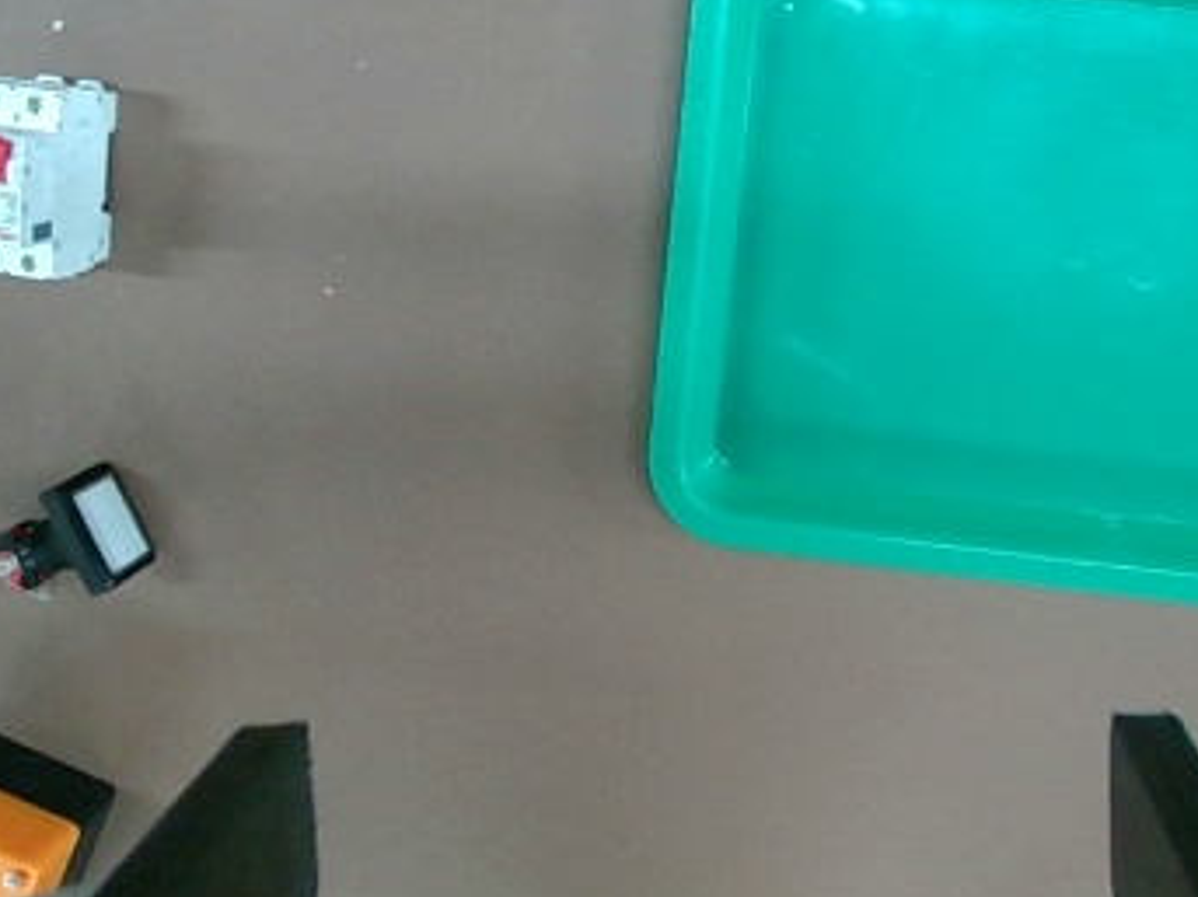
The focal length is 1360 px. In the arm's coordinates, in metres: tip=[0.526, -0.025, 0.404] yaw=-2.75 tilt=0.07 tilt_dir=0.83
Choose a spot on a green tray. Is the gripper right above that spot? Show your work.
Green tray: pixel (1091, 253)
Going straight down, the gripper lands at: (829, 250)
Error right in the image ≈ 0.108 m
Error up in the image ≈ -0.001 m
Image right, in the arm's axes = (cos(yaw), sin(yaw)) = (cos(-2.75), sin(-2.75)) = (-0.924, -0.382)
Image up, in the arm's axes = (-sin(yaw), cos(yaw)) = (0.382, -0.924)
Move = error right · image right + error up · image up = 0.108 · (-0.924, -0.382) + (-0.001) · (0.382, -0.924) = (-0.100, -0.040) m
Goal = tip + move = (0.526, -0.025) + (-0.100, -0.040) = (0.426, -0.065) m
Distance to move = √((-0.100)² + (-0.040)²) = 0.108 m
Lined up (within 0.02 m)? 0.108 ≥ 0.02, so no
